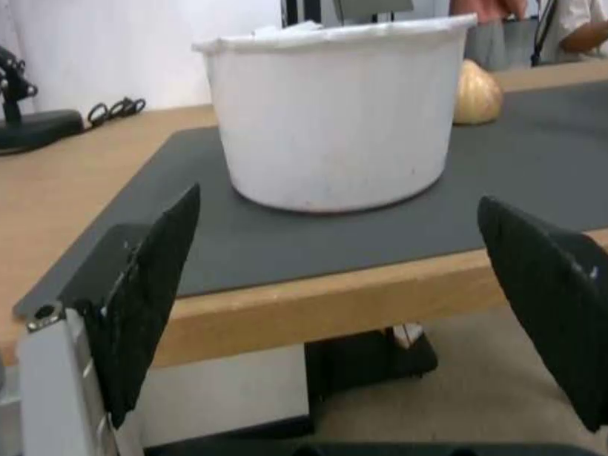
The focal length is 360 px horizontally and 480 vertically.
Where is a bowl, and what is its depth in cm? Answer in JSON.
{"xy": [333, 118], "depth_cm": 24.1}
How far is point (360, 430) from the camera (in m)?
1.120
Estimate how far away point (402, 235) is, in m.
0.239
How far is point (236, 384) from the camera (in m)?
1.013
